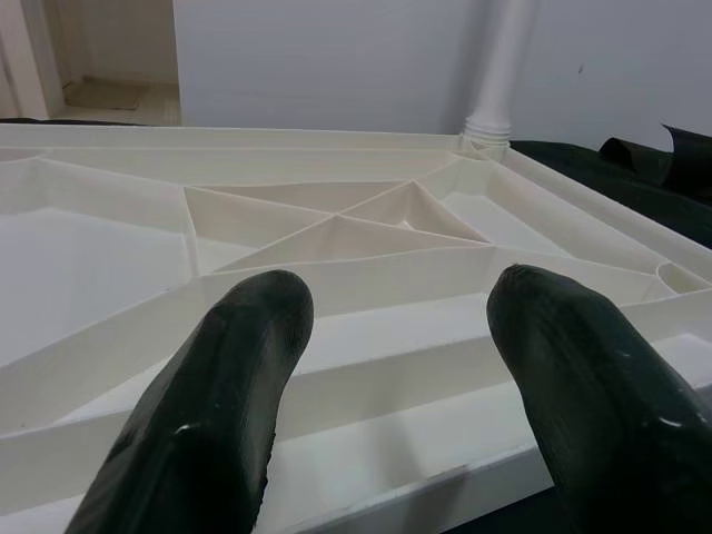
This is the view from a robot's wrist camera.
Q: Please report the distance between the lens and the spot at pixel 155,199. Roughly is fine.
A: 262 millimeters
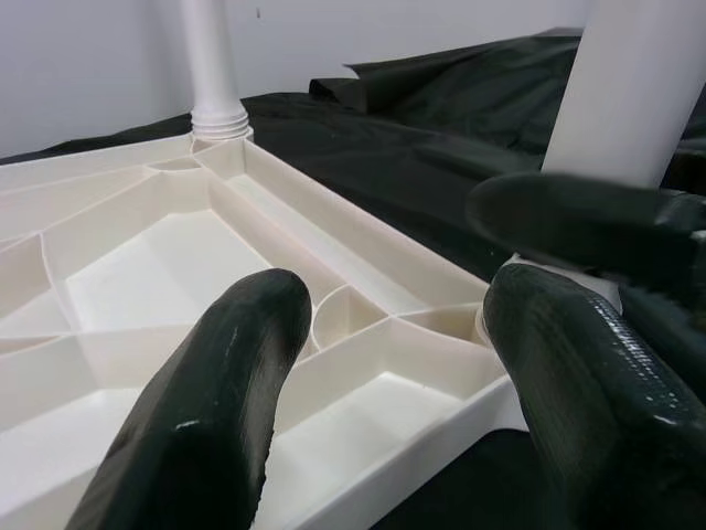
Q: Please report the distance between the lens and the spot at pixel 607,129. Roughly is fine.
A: 137 millimeters
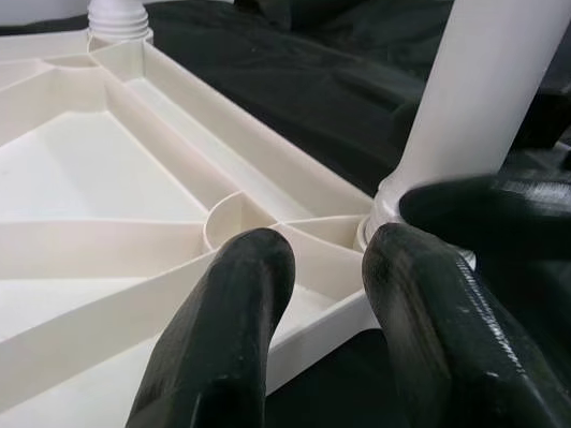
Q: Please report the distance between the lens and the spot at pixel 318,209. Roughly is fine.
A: 238 millimeters
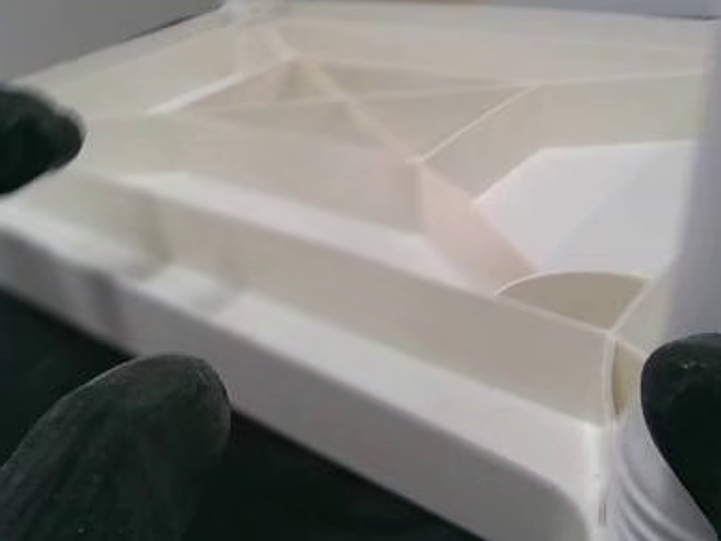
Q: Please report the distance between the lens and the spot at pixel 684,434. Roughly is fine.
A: 88 millimeters
